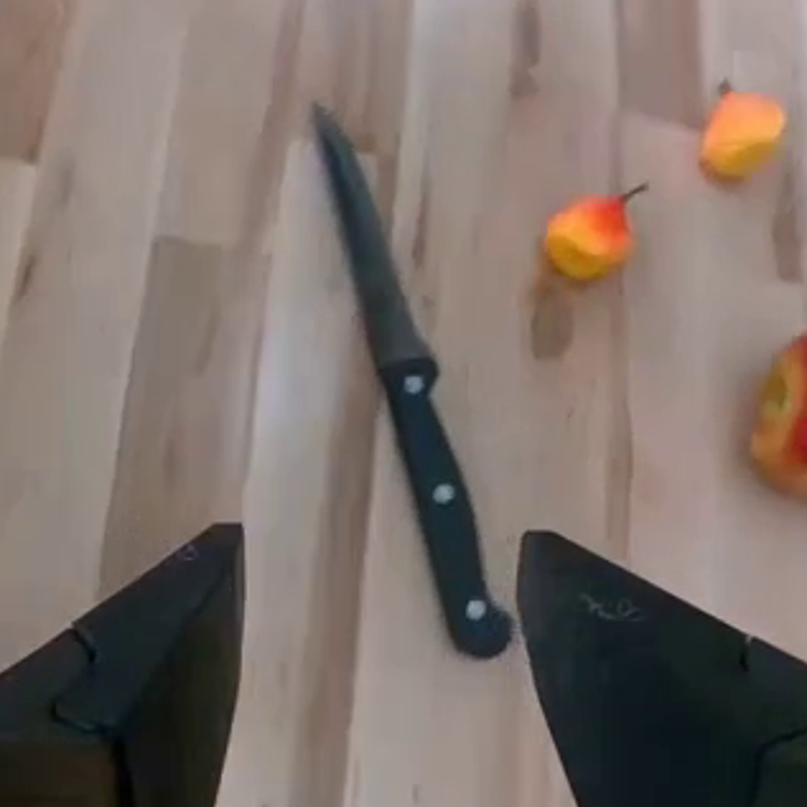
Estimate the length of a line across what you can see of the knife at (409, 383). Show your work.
True span: about 20.7 cm
Opposite edges: (333, 119), (488, 657)
Span in pixels = sqrt((488 - 333)^2 + (657 - 119)^2) = 560 px
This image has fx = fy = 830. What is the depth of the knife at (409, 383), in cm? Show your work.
Distance from the camera = focal length * true span / span in pixels = 830 * 20.7 / 560 = 30.7 cm
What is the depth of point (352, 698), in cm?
27.0
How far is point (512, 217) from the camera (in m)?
0.32
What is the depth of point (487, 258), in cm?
31.8
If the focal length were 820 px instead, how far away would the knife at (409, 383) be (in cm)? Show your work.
Distance from the camera = focal length * true span / span in pixels = 820 * 20.7 / 560 = 30.3 cm
